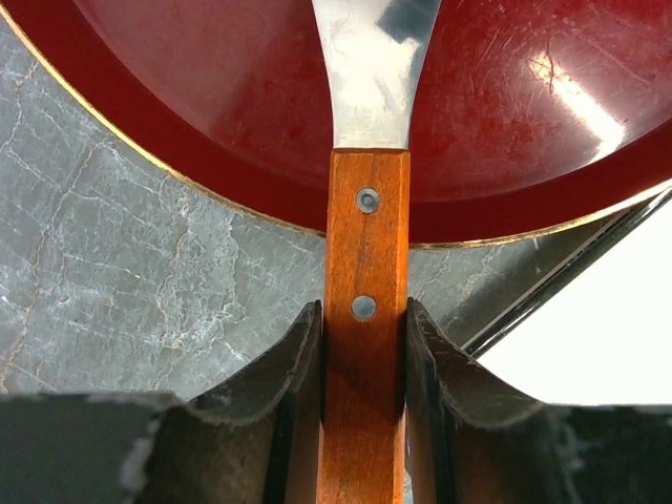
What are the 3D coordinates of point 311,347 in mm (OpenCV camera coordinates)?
(-5, 22, 105)

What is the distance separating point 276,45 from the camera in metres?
0.163

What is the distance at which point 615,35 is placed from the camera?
14.3 centimetres

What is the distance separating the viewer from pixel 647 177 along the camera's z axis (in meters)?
0.141

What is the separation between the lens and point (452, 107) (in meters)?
0.158

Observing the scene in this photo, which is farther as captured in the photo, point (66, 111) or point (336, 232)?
point (66, 111)

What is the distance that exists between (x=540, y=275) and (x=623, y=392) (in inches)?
2.69

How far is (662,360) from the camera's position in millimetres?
181

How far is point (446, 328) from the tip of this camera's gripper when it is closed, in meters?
0.061

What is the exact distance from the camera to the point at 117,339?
223 millimetres

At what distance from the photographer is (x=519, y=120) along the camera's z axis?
15.6 cm

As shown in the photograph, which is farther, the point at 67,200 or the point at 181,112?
the point at 67,200

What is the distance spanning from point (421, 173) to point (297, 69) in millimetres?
58

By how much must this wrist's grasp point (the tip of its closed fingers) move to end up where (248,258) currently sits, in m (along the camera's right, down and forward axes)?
(-0.047, -0.016, 0.048)

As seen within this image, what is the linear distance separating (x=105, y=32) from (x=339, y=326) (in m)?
0.138

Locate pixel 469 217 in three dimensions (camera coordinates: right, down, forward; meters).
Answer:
(0.048, -0.012, 0.159)

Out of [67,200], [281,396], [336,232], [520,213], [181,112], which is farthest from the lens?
[67,200]

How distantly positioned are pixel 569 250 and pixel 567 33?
0.079 m

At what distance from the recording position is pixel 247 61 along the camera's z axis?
16.6 cm

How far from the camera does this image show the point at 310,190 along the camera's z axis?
17.5cm

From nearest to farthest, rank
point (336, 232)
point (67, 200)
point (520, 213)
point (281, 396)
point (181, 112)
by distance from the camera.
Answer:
1. point (281, 396)
2. point (336, 232)
3. point (520, 213)
4. point (181, 112)
5. point (67, 200)

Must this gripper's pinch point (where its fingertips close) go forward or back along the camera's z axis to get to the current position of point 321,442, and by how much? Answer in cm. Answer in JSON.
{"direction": "back", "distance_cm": 3.1}

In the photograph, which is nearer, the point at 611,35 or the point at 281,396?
the point at 281,396

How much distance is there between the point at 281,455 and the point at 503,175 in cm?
13.4

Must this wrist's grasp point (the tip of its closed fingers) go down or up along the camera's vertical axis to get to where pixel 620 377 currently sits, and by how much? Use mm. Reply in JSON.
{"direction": "down", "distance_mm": 36}

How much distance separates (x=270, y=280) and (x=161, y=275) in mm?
49

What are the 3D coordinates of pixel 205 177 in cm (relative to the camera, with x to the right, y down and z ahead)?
(-4.5, -2.6, 16.3)
